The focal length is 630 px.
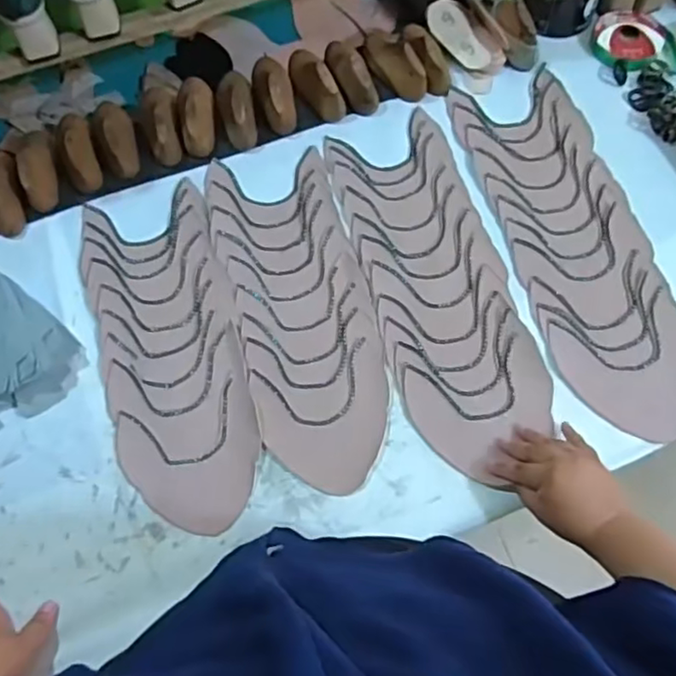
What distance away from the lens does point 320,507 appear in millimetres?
687

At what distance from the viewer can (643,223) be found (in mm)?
804

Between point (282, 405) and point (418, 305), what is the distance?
20.7 centimetres

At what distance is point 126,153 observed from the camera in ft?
2.806

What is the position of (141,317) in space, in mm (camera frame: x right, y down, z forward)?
(-247, -25, 787)

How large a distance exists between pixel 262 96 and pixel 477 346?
18.15 inches

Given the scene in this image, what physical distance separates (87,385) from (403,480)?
0.392 meters

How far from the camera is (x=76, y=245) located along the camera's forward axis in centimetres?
83.6

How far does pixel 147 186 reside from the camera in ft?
2.858

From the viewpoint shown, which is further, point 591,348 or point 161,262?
point 161,262

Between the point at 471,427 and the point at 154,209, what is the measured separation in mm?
507

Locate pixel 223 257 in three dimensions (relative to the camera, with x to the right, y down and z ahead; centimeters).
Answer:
(-14.8, -10.4, 81.0)

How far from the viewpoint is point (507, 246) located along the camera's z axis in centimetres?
80.0

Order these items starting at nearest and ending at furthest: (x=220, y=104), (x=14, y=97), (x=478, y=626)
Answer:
1. (x=478, y=626)
2. (x=220, y=104)
3. (x=14, y=97)

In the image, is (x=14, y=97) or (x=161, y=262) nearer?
(x=161, y=262)

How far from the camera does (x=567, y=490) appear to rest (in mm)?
611

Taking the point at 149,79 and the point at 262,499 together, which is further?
the point at 149,79

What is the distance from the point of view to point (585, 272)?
0.782m

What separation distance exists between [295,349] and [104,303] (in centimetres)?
25.3

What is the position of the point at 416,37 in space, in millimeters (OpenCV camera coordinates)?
(111, -426, 889)

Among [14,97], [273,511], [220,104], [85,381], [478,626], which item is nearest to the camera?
[478,626]

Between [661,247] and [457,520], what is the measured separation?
17.04 inches

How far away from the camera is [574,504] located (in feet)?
1.981
